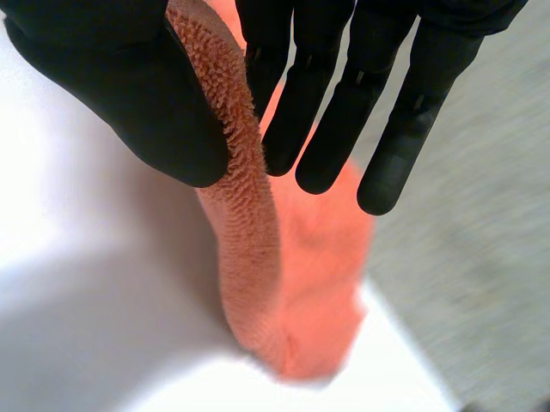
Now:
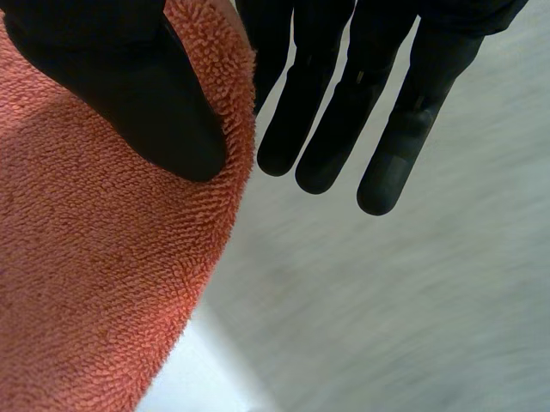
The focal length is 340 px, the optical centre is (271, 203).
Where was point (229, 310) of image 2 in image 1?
[427, 303]
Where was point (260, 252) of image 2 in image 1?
[464, 242]
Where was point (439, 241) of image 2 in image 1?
out of view
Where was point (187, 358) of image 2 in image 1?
[391, 348]
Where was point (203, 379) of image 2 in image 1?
[409, 373]
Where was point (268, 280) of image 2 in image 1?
[474, 272]
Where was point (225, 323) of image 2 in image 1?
[423, 317]
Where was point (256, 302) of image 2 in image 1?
[460, 296]
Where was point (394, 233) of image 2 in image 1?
out of view
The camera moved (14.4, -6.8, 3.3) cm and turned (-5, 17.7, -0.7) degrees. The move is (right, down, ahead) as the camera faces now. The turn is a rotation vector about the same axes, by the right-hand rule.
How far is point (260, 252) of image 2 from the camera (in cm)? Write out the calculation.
In image 1: (464, 242)
Lens distortion: small
With the camera's turn undone = (464, 242) rotated by (5, -17.7, 0.7) degrees = (342, 211)
Parallax in x = 342 - 260 = 82 px
Pixels from centre = 342 - 271 = 71 px
Depth = (focal length * move right - pixels from centre * move ahead) / parallax = (340 * 14.4 - 71 * 3.3) / 82 = (4896 - 234.3) / 82 = 4661.7 / 82 = 56.8 cm
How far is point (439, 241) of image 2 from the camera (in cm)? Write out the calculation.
In image 1: out of view, so can't triangulate
Depth by eye ≈ 49.4 cm
